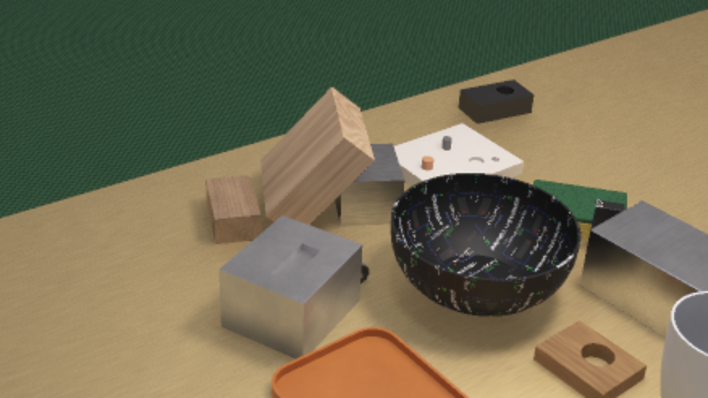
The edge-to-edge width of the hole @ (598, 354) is 2.9 cm.
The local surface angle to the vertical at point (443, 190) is 6°.
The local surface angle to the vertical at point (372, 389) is 90°.
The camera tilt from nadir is 57°.
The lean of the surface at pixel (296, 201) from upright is 1°.
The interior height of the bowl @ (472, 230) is 7.0 cm.
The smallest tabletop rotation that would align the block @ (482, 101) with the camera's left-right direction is 25°.
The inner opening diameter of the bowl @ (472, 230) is 16.9 cm.
